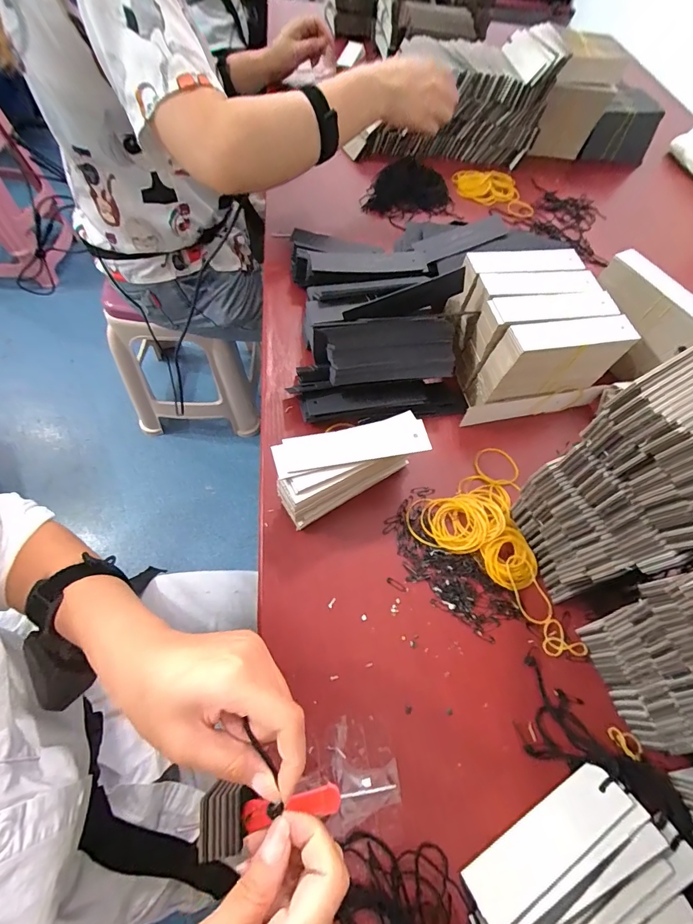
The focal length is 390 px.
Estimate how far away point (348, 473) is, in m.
0.335
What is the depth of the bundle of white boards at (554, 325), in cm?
43.2
